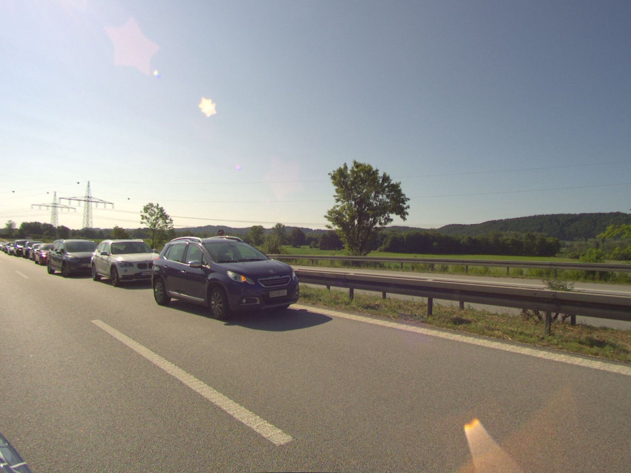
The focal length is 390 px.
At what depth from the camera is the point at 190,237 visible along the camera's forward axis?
8.76 metres

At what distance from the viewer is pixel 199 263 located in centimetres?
773

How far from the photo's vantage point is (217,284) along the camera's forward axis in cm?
757

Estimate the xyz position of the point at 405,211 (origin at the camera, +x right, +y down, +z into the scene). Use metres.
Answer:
(6.89, -1.90, 30.64)

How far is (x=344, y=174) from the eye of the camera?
3236 centimetres

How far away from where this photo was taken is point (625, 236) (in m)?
19.1

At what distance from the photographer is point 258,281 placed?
7057 mm

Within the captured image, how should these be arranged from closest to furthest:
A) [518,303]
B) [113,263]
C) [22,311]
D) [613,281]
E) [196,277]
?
[518,303] → [196,277] → [22,311] → [113,263] → [613,281]

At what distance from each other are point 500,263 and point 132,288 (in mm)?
16267

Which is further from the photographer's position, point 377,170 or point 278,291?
point 377,170

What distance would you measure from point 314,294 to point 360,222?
22.8 m

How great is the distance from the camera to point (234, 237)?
899 centimetres

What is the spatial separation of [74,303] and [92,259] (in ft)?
19.9

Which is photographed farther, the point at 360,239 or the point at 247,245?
the point at 360,239

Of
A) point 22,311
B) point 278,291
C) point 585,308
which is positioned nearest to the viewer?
point 585,308

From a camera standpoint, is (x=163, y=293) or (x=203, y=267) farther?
(x=163, y=293)

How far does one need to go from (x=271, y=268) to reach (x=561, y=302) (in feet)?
15.1

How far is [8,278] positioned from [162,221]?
53.5 metres

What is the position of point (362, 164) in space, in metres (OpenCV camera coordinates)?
(3.89, -5.81, 33.04)

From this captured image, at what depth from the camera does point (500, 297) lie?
615 cm

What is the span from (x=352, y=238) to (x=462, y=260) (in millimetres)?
12774

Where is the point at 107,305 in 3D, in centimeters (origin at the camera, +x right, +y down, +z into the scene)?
(-490, 158, 908)

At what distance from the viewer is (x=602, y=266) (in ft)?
53.8
